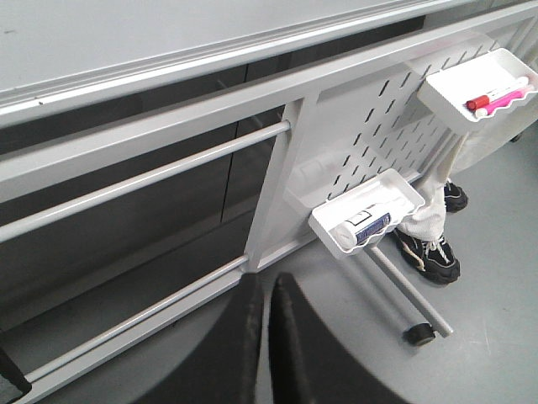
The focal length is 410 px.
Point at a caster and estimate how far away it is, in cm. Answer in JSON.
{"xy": [418, 334], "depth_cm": 104.7}
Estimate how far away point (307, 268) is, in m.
1.14
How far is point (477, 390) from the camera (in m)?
1.03
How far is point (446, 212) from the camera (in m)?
1.39
